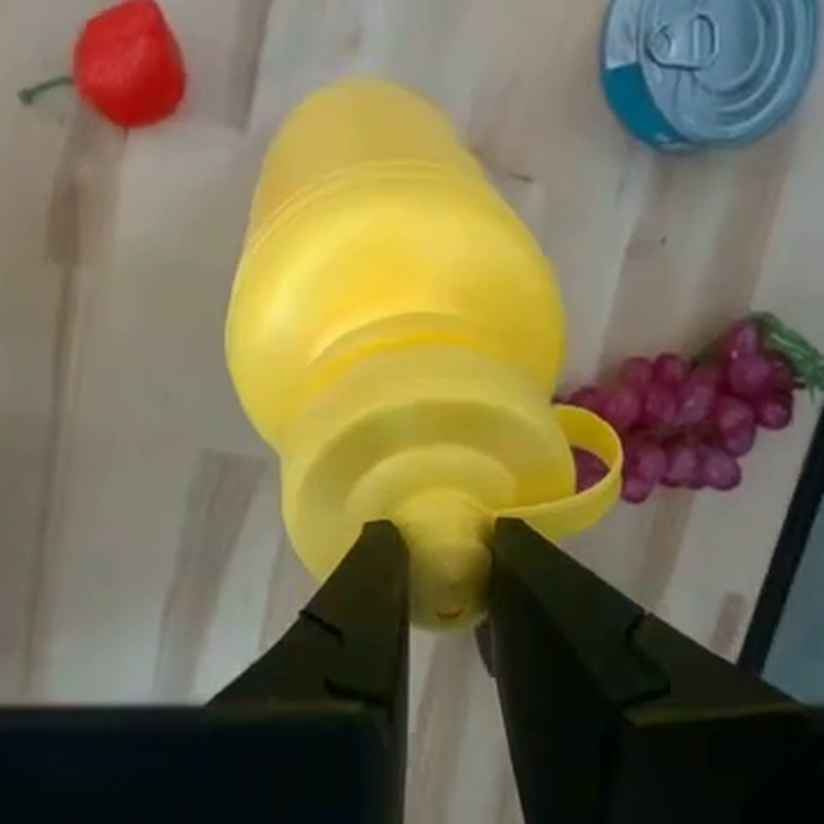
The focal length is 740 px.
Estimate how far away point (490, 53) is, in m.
0.30
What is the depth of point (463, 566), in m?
0.10
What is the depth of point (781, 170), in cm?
35.1
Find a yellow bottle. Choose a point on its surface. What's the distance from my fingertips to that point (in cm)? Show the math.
Where the fingertips would meet: pixel (452, 548), depth ≈ 11.0 cm
Yellow bottle: pixel (394, 323), depth ≈ 12.7 cm
Ahead = object depth - fingertip depth = 12.7 - 11.0 = 1.7 cm
Right of the fingertips ≈ -0.8 cm
Down from the fingertips ≈ -3.5 cm
Total distance = sqrt(ahead^2 + right^2 + down^2) = sqrt(1.7^2 + (-0.8)^2 + (-3.5)^2) = 4.0 cm
